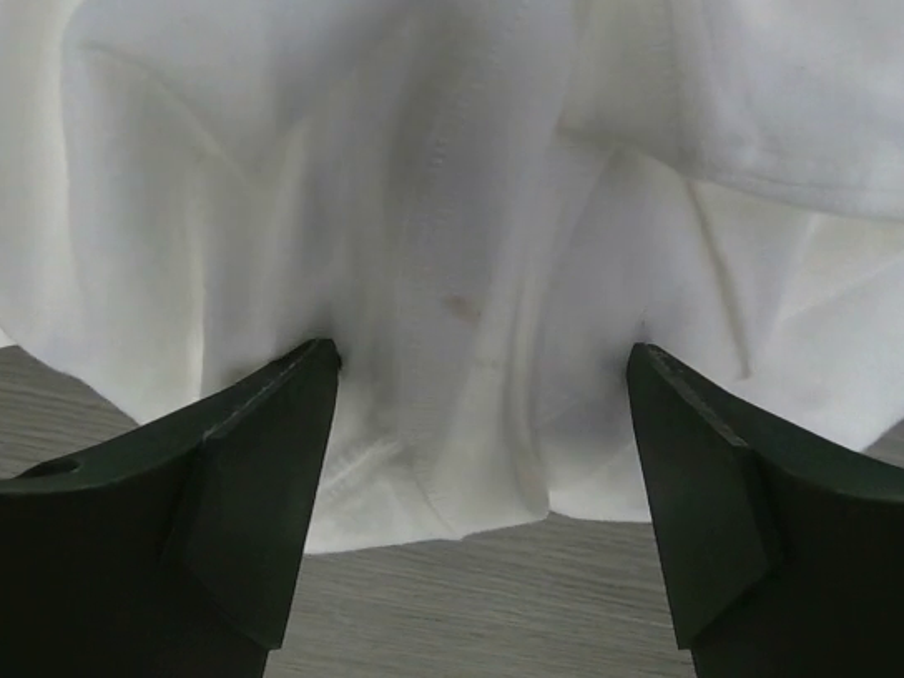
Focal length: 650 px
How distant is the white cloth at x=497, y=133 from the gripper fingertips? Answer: Estimated at 0.055 m.
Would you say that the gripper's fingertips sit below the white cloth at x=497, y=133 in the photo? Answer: Yes.
